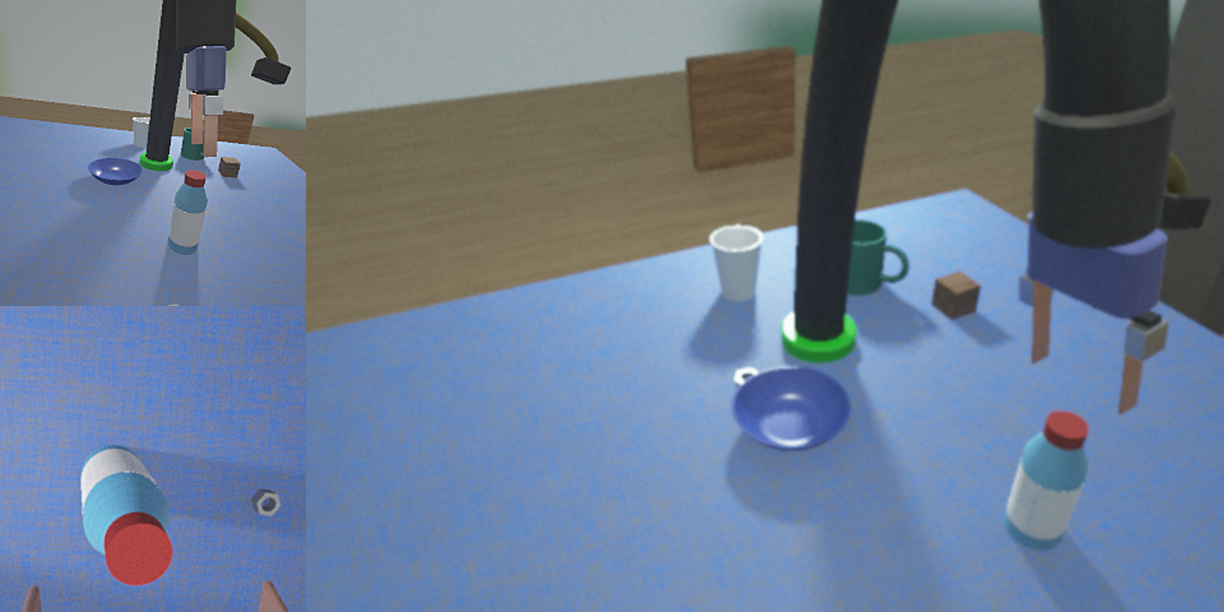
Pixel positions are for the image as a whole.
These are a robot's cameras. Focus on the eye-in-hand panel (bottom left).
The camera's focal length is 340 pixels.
How far back from the lens is the nut at (270, 506) in cm? Format: JSON
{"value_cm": 30.0}

Nearer to camera: point (69, 576), or the bottle at (125, 515)? Format: JSON
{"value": "bottle at (125, 515)"}

From this vantage point, how far off is point (0, 584) in cm? Format: JSON
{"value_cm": 27.0}

